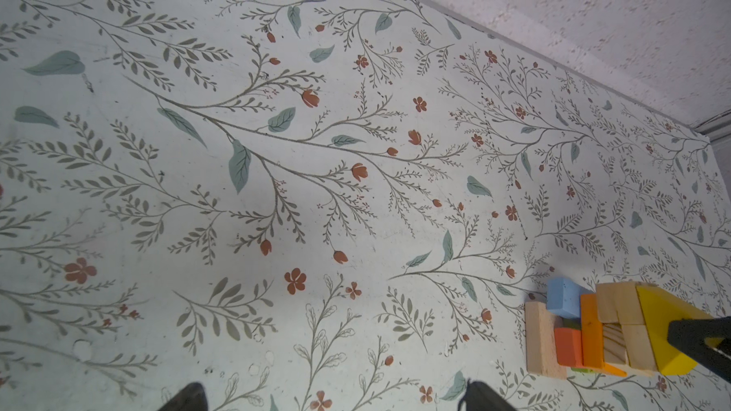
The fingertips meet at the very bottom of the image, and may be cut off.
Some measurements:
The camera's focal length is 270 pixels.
the yellow block at column 665, row 309 side-to-side offset from the gripper axis ... Right: 24.7 cm.
the yellow block at column 665, row 309 along-axis offset from fingertips ... 9.9 cm.
